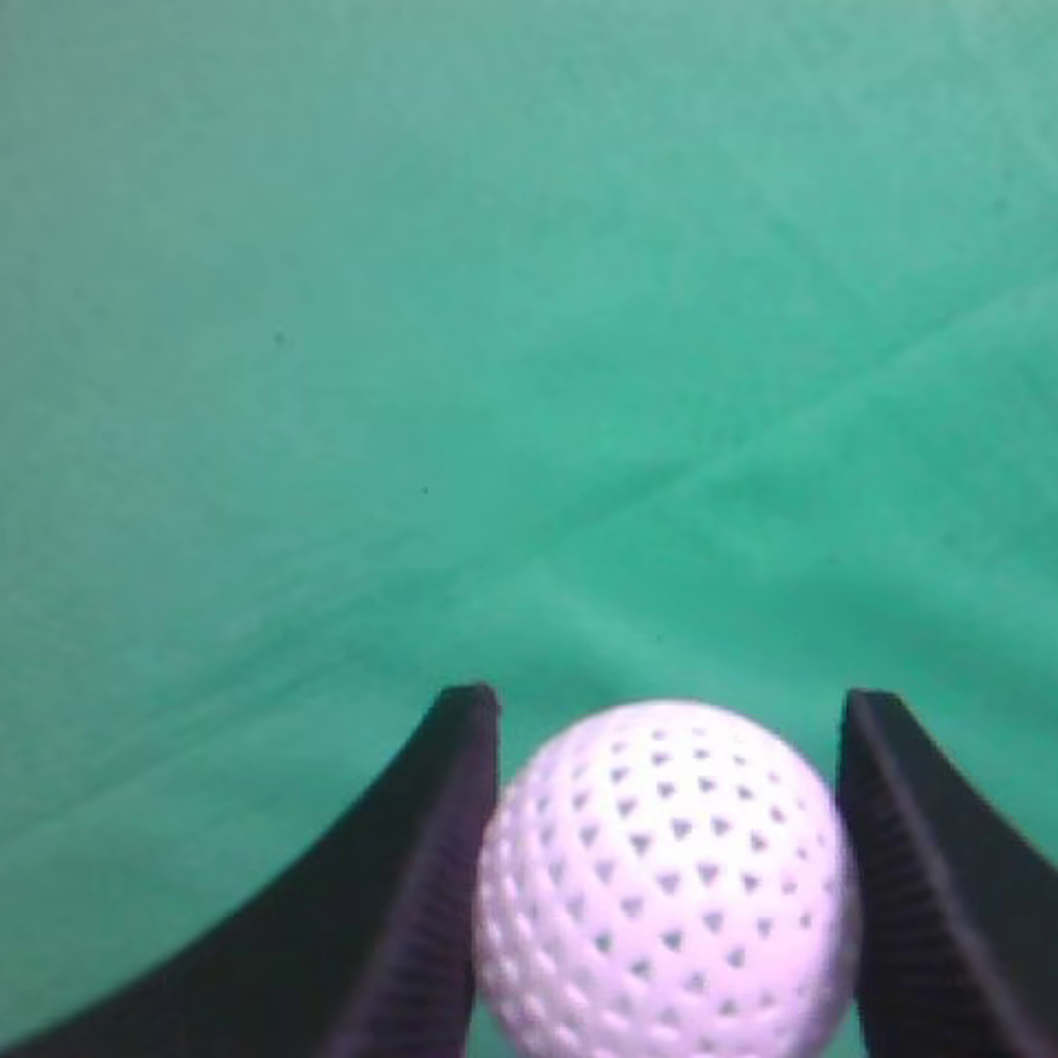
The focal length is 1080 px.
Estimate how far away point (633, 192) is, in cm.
22.2
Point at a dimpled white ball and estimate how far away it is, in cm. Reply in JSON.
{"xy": [666, 882], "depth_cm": 9.3}
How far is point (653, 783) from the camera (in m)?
0.097
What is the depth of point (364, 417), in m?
0.225
